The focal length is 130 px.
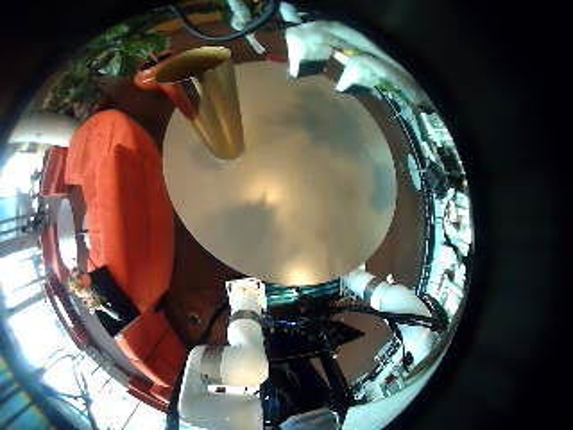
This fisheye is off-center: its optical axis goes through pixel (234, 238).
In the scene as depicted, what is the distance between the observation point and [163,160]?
1.207ft

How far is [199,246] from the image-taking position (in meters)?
1.144

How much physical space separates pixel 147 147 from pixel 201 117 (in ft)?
3.685

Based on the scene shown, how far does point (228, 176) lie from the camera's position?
0.360 meters

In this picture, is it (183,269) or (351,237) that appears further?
(183,269)

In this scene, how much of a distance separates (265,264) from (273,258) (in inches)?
1.04

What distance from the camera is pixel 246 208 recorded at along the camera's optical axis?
369 millimetres

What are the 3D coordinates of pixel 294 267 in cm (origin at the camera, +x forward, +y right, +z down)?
(38.0, 18.5, 8.9)

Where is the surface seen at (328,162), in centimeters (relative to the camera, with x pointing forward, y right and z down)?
(31.8, 28.9, -23.3)

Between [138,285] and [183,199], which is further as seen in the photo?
[138,285]

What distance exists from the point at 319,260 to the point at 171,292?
138.1cm

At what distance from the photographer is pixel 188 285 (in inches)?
48.02

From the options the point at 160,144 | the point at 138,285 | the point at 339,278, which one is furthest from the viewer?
the point at 160,144

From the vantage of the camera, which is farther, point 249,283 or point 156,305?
point 156,305

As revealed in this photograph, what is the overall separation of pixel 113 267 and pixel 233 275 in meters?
0.897

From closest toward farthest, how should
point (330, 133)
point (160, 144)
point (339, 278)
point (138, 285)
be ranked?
point (330, 133) < point (339, 278) < point (138, 285) < point (160, 144)

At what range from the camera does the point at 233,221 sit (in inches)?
14.88

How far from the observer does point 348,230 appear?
0.341m

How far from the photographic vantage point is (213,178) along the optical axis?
0.364 metres

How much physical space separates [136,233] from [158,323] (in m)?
1.099

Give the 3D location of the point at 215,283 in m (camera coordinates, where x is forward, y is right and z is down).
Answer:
(1.181, -0.163, 0.417)

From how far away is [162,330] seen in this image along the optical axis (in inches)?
47.19

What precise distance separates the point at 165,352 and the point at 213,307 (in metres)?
0.845
